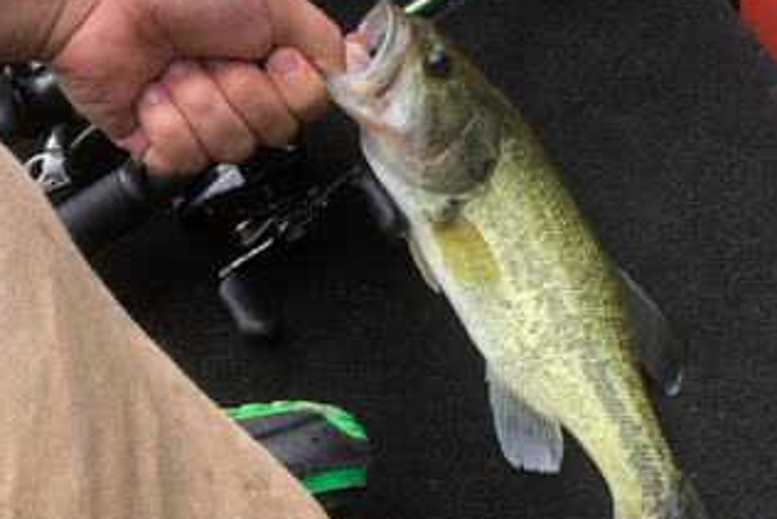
What's the real length of the fish dorsal fin at x=655, y=338, longest dimension? A rough figure will do.
Approx. 7 cm
From this vantage point, how far off is the fish dorsal fin at x=655, y=338? A rough figure will do.
Approx. 45 cm
